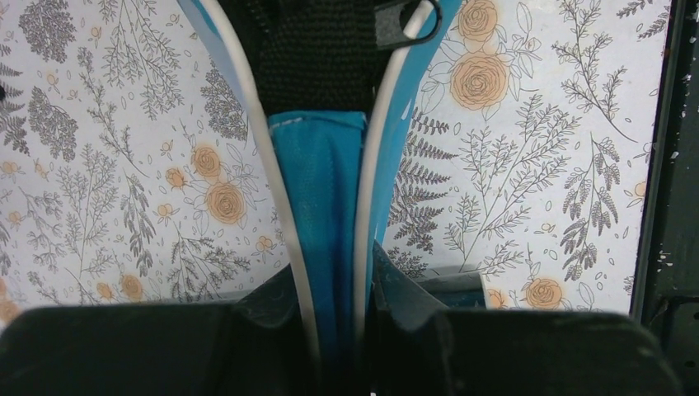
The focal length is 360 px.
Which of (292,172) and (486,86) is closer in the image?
(292,172)

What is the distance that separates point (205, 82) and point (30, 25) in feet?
0.62

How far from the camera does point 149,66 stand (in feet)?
1.02

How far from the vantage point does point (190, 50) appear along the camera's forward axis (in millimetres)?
299

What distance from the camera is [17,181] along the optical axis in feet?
1.25

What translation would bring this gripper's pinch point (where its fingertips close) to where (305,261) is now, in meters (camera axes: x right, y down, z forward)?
(-0.008, -0.006, -0.074)

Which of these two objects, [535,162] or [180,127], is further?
[180,127]

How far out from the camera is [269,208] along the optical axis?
319 mm

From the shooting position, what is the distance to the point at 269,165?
0.229 feet

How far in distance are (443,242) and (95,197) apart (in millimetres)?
349

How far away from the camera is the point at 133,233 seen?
36.1 cm

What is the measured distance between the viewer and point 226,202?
32.7 centimetres

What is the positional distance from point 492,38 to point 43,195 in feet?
1.52

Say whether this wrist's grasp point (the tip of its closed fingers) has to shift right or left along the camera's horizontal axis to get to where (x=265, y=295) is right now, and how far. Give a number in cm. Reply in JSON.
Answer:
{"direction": "left", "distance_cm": 1.8}

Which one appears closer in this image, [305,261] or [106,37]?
[305,261]

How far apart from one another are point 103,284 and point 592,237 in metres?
0.48

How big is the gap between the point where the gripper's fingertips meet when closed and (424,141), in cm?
15.2

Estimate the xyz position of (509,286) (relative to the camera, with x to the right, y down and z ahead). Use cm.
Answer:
(12.8, 6.9, 28.6)

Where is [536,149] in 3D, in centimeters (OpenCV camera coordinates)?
(13.5, -3.8, 25.7)

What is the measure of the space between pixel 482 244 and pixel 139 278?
0.35 metres

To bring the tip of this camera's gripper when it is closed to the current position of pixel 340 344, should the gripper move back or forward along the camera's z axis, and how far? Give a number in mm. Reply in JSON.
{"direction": "back", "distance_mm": 68}

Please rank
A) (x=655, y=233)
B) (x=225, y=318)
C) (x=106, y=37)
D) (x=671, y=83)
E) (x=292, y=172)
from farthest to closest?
(x=106, y=37) → (x=655, y=233) → (x=671, y=83) → (x=292, y=172) → (x=225, y=318)

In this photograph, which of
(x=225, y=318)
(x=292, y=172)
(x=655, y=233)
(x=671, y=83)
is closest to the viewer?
(x=225, y=318)

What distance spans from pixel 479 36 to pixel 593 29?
0.07 meters

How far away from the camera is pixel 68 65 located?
1.083ft

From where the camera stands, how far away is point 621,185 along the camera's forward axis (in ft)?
0.82

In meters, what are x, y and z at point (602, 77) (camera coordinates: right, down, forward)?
(0.169, -0.083, 0.236)
